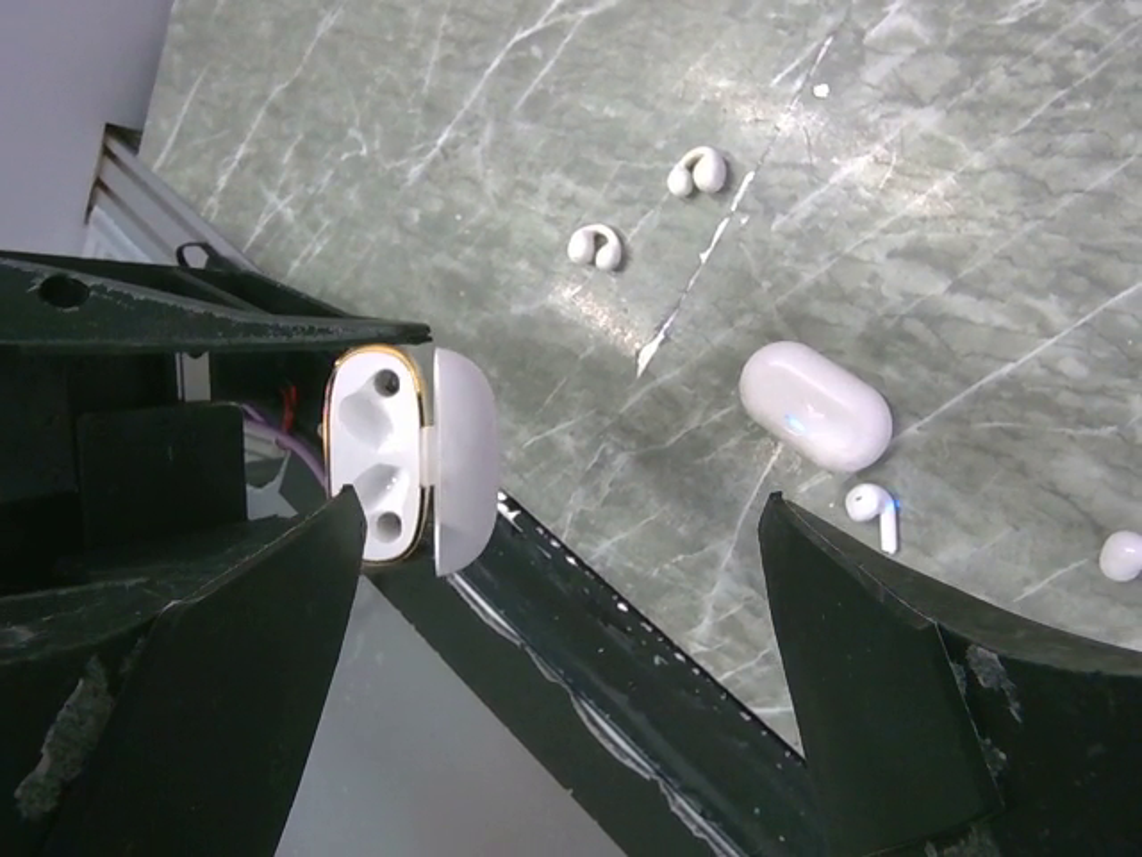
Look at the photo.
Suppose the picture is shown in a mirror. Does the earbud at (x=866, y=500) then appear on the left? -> Yes.
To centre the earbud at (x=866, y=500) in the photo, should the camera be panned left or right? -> Right.
